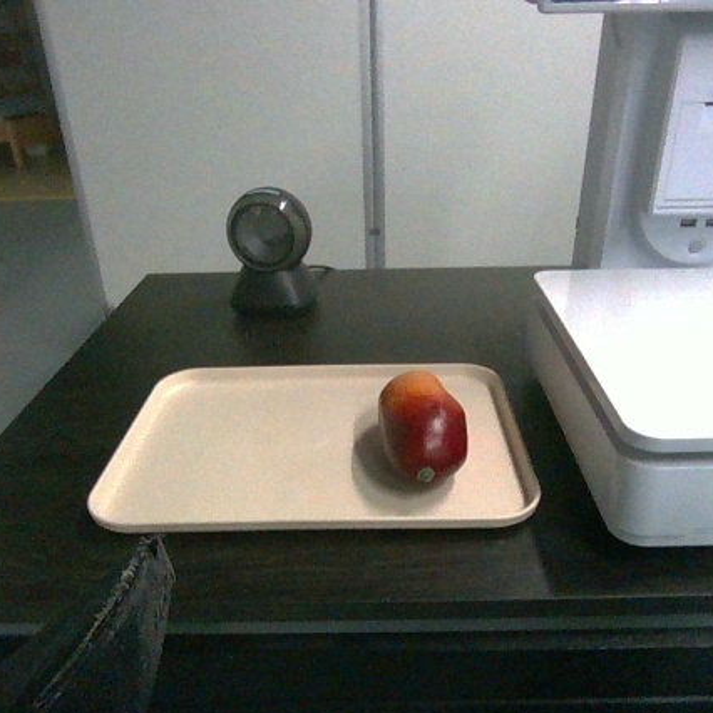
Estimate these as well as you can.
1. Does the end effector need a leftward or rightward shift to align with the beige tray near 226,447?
left
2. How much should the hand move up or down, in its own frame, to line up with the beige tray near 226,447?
0.211 meters down
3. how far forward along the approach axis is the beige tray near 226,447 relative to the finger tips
0.354 meters
